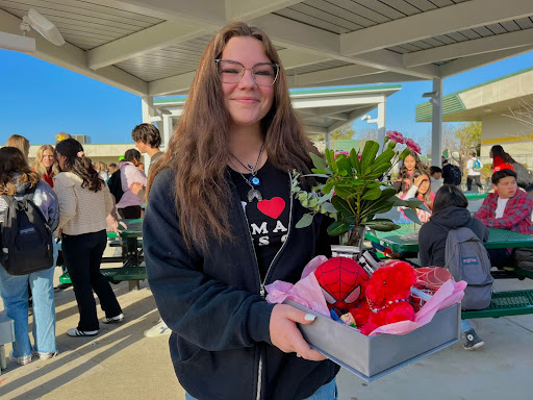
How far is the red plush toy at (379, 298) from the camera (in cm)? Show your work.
Edge pixels: (408, 263), (363, 333)
Real size ≈ 20.1 cm
Size in the image = √((408 - 363)² + (333 - 263)²) = 83 px
Focal length ≈ 400 px
Depth = focal length × real size / size in the image = 400 × 20.1 / 83 = 96.9 cm
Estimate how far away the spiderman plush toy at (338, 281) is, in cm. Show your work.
Edge pixels: (341, 256), (341, 312)
Real size ≈ 14.3 cm
Size in the image = 312 - 256 = 56 px
Depth = focal length × real size / size in the image = 400 × 14.3 / 56 = 102.1 cm
